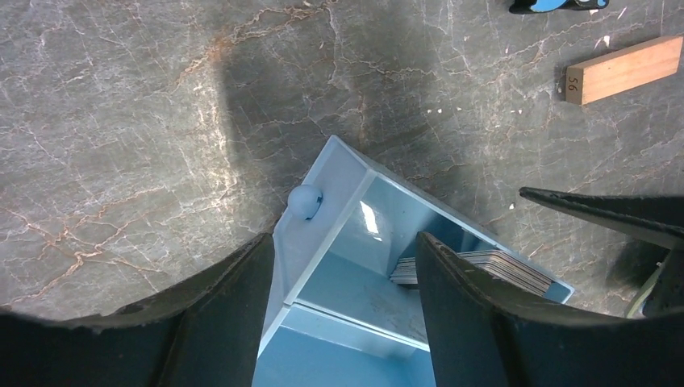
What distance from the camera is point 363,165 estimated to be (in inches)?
6.24

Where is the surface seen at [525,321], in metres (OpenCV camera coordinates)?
(0.029, 0.021, 0.057)

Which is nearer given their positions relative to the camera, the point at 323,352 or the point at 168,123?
the point at 168,123

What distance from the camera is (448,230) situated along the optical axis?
0.839 ft

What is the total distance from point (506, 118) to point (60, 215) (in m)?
0.283

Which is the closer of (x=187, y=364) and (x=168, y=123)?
(x=187, y=364)

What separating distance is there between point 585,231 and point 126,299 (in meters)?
0.362

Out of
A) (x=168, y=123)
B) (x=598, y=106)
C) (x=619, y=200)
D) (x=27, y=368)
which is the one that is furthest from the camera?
(x=598, y=106)

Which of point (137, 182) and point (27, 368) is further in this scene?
point (137, 182)

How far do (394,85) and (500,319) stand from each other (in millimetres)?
171

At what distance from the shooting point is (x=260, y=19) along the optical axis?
7.15 inches

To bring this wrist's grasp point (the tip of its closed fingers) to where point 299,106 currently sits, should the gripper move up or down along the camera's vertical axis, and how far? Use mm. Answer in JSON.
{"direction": "up", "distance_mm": 70}

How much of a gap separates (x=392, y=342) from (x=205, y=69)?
0.248 m

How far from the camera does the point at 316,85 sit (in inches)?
7.93

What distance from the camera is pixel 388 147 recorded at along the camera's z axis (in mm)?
227

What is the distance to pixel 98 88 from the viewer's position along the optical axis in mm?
177

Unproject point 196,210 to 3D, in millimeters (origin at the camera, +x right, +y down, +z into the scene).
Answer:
(-93, 10, 215)

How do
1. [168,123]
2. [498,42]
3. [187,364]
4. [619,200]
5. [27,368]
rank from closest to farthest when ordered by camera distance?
[27,368] → [187,364] → [619,200] → [168,123] → [498,42]

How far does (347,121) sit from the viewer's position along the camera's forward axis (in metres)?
0.214

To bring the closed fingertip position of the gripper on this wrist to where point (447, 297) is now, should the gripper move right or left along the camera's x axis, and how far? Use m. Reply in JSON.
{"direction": "right", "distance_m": 0.031}

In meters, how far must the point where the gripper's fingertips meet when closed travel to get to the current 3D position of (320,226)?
0.021

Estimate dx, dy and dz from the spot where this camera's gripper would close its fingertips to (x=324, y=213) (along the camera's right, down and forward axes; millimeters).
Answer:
(-9, -9, 22)

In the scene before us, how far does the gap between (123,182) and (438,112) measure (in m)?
0.194

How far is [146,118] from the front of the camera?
188 mm

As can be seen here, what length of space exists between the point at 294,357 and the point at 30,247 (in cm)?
17.4

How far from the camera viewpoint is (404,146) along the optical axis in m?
0.229

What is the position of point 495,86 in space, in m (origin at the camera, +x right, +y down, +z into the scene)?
(0.097, -0.071, 0.227)
